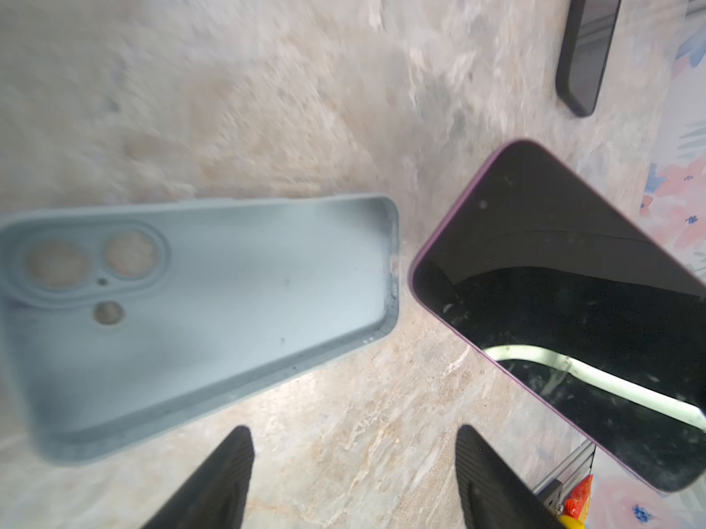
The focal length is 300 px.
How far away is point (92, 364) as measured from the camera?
0.097 metres

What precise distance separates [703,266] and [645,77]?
1.018 ft

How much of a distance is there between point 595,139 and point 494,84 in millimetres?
214

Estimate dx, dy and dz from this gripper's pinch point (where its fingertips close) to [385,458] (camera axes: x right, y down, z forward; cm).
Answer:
(2.3, 6.8, 10.2)

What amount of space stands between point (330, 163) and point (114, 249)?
0.089 m

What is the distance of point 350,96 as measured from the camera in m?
0.140

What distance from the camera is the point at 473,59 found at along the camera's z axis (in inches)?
7.43

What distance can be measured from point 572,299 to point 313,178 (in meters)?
0.116

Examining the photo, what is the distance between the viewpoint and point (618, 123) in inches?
14.46

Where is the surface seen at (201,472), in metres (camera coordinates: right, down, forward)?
(-0.037, 0.048, 0.072)

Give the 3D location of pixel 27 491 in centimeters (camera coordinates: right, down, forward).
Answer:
(-10.3, 6.7, 9.2)

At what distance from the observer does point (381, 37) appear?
146 millimetres

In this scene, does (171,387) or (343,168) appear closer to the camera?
(171,387)

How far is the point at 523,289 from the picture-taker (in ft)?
0.375

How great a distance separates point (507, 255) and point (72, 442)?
0.164 meters

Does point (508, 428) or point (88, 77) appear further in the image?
point (508, 428)

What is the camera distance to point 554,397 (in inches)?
4.73

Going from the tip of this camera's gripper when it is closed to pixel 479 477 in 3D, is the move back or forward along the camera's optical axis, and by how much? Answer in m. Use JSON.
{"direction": "back", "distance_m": 0.019}

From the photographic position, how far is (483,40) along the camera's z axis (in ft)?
0.630

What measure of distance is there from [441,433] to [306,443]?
128 millimetres

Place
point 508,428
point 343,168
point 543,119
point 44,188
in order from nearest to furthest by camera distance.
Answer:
point 44,188
point 343,168
point 543,119
point 508,428

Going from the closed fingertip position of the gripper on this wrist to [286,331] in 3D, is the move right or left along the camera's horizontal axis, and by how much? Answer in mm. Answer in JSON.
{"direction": "left", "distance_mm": 30}

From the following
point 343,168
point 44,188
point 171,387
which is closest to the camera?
point 44,188

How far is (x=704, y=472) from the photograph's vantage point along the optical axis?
0.128 meters

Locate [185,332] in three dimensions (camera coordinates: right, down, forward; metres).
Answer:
(-0.064, 0.024, 0.113)

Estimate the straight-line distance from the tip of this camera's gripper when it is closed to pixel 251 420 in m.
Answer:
0.063

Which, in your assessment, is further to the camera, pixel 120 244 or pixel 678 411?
pixel 678 411
